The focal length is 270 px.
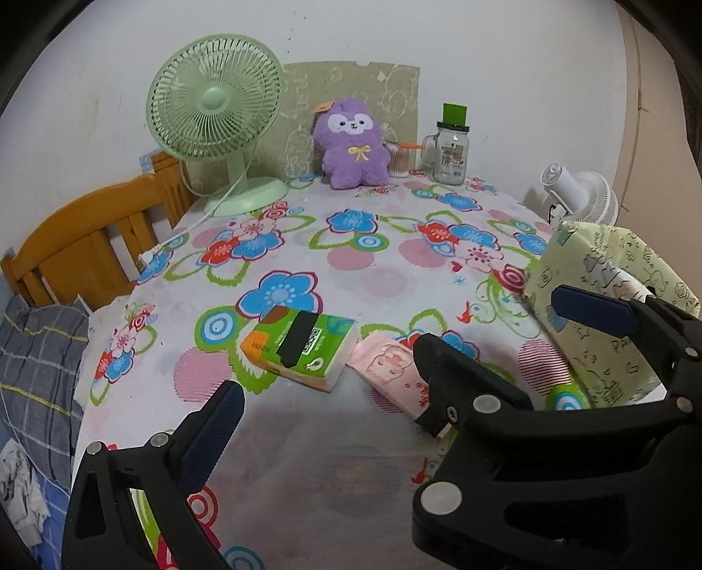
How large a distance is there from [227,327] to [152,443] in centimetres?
17.6

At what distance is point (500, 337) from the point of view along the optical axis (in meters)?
0.21

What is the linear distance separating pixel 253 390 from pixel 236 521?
9.8 cm

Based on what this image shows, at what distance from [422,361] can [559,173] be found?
809 millimetres

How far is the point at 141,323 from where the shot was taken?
22.9cm

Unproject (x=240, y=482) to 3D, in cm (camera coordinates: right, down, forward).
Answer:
(-7.1, 11.0, 13.1)

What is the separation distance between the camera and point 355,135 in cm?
44.3

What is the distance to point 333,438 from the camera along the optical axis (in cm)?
15.7

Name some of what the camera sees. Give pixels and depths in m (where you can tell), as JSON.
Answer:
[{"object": "wooden headboard", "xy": [87, 254]}, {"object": "green fan", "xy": [215, 114], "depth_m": 0.270}, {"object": "purple plush toy", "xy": [353, 144], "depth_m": 0.447}, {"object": "pink wet-wipe pack", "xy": [395, 372], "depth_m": 0.182}, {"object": "glass jar", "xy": [451, 149]}, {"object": "green tissue pack", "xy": [300, 346], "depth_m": 0.179}]

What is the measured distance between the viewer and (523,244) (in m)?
0.34

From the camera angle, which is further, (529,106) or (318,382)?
(529,106)

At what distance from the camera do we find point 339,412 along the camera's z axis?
0.17m

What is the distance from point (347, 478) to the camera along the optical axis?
138 mm

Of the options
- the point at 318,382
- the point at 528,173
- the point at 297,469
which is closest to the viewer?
the point at 297,469

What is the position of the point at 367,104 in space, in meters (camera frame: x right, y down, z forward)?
(0.030, -0.463, 0.492)

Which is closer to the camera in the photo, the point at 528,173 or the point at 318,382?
the point at 318,382

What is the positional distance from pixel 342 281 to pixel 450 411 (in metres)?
0.21

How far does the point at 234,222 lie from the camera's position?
1.296ft
